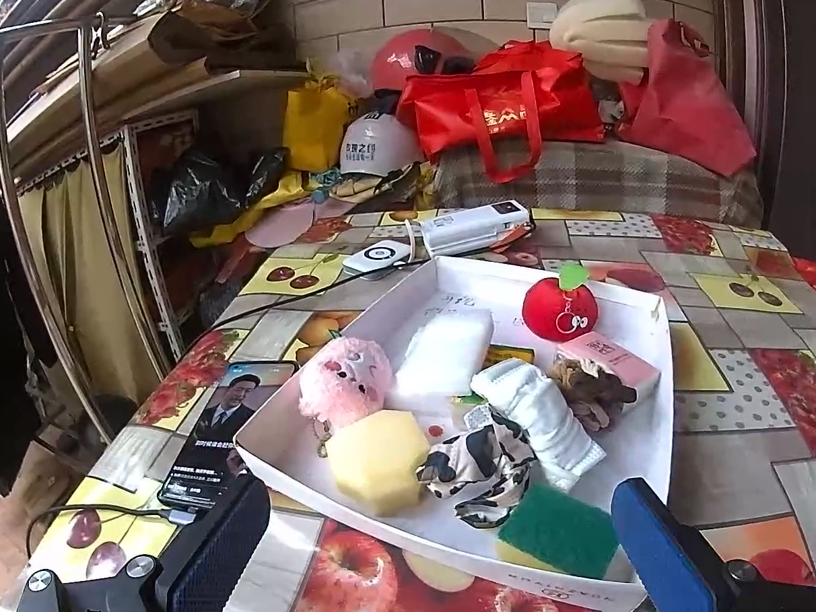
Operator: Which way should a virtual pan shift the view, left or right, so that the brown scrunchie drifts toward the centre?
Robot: right
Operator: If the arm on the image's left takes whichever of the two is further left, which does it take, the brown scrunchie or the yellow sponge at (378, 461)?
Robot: the yellow sponge
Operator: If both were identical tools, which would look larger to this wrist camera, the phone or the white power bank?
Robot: the phone
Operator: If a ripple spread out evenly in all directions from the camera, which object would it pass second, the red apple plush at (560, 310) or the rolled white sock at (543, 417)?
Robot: the red apple plush
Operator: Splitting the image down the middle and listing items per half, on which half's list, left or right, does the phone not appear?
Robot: right
